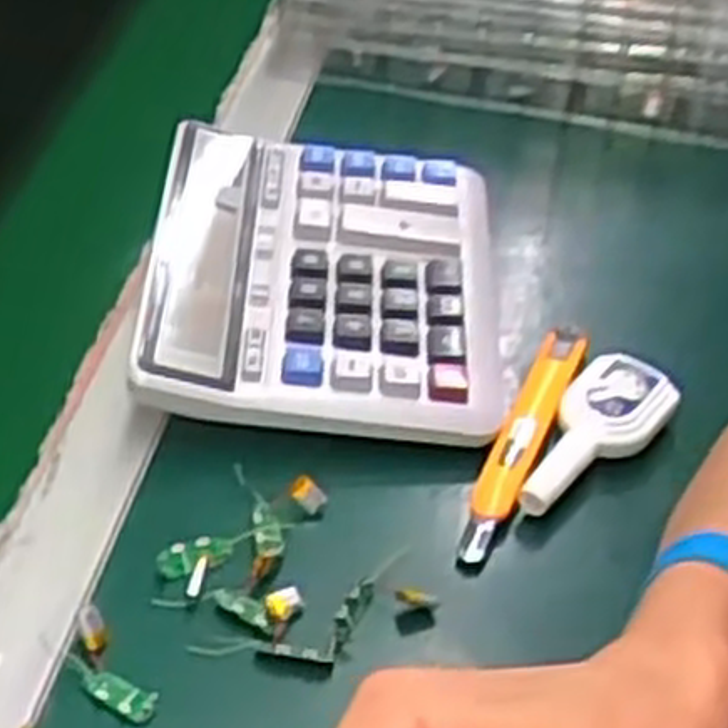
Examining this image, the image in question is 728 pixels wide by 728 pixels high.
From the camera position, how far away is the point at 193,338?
0.546 metres

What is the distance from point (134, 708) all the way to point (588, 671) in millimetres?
205

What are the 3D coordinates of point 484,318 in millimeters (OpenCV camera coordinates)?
(53, -20, 586)

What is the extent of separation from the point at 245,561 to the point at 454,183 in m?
0.233

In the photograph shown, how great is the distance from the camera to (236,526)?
20.27 inches

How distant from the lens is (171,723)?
45.5 centimetres

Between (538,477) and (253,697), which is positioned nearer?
(253,697)

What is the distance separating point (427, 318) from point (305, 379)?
6.7 centimetres

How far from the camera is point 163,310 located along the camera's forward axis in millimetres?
558

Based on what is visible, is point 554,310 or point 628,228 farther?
point 628,228

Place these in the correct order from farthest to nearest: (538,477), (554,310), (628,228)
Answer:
(628,228), (554,310), (538,477)

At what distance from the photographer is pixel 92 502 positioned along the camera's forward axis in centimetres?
52.1

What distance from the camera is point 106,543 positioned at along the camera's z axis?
0.506m

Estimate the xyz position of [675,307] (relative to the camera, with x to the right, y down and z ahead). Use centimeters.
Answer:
(14.5, -2.6, 62.3)

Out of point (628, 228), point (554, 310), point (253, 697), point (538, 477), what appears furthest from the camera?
point (628, 228)

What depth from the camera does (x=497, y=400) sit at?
1.828 ft

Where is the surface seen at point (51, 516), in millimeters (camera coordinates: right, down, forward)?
(-124, 61, 520)

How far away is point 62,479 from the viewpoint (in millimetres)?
534

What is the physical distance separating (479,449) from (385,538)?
0.060 meters

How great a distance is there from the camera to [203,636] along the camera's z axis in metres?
0.480

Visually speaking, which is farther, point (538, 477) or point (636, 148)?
point (636, 148)

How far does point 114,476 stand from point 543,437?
176 mm

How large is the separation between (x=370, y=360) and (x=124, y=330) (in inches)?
4.69
